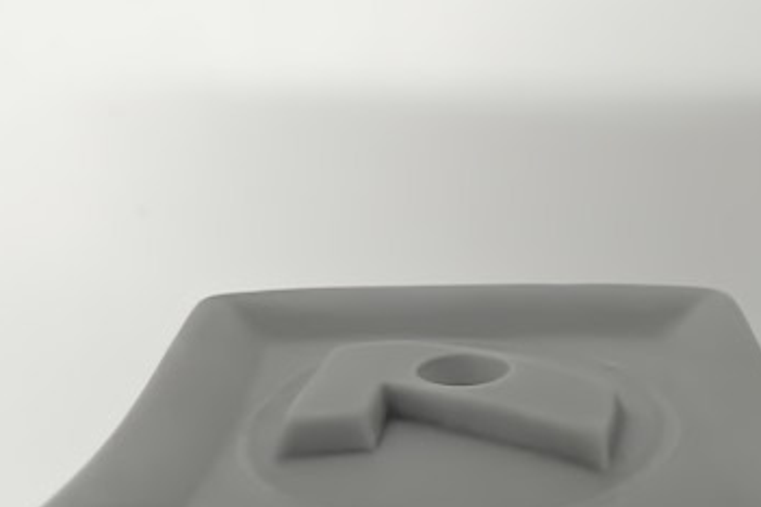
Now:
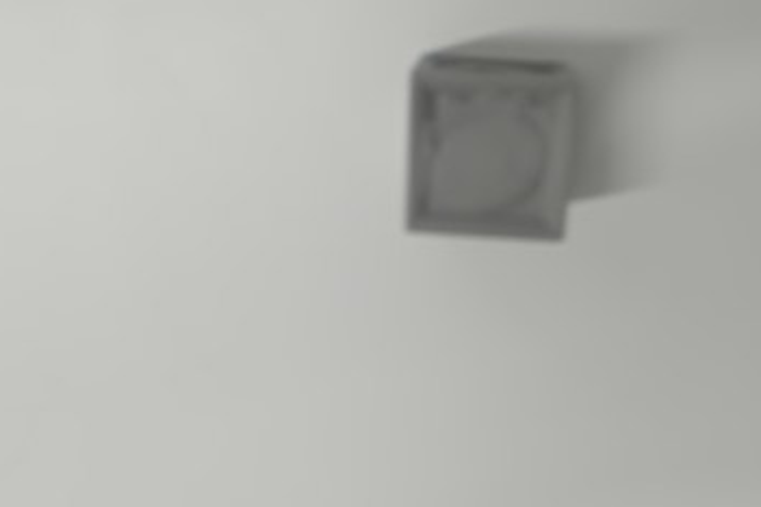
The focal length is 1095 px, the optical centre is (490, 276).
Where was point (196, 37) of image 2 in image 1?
[257, 281]
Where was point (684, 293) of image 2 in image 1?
out of view
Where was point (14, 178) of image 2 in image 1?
out of view
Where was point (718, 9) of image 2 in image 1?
out of view
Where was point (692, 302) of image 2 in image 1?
out of view
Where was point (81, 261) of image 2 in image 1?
out of view
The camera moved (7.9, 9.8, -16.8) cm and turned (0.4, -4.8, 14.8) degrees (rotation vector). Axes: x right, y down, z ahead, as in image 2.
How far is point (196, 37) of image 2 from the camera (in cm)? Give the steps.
In image 1: (257, 281)
Lens distortion: small
Corrected for the turn = (257, 281) rotated by (-0.4, 4.8, -14.8) degrees = (360, 335)
Shift in y = 335 − 37 = 298 px
Pixels from centre = 335 − 276 = 59 px
Depth = (focal length × move down − pixels from centre × move ahead) ÷ shift = (1095 × 9.8 − 59 × (-16.8)) ÷ 298 = (10731 − (-991.2)) ÷ 298 = 11722.2 ÷ 298 = 39.3 cm
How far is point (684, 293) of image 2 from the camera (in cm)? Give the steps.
In image 1: out of view, so can't triangulate
Depth ≈ 42.3 cm
